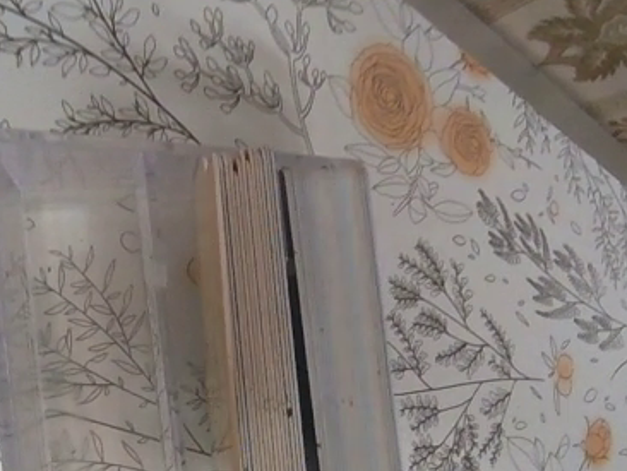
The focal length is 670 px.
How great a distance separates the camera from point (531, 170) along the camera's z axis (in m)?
0.298

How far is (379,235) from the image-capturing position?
0.783 ft

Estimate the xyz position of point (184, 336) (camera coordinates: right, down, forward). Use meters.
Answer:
(-0.037, 0.029, 0.186)

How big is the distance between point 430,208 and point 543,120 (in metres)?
0.086

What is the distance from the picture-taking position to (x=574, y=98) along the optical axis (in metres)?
0.356

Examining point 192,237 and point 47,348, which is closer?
point 47,348

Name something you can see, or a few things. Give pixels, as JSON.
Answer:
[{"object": "clear stand", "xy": [77, 331]}, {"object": "credit cards", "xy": [259, 324]}]

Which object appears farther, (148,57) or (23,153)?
(148,57)

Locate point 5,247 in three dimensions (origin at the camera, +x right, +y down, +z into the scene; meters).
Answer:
(-0.077, 0.003, 0.160)

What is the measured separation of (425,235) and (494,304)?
4.3 centimetres

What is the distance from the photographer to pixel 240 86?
21.2cm

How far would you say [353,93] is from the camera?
241 millimetres

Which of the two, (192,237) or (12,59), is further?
(192,237)

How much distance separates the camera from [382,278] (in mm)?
236

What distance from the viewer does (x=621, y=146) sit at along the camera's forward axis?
37.9cm

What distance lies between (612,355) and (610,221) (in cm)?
6.2

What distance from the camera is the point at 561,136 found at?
1.031 feet

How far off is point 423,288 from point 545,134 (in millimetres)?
105
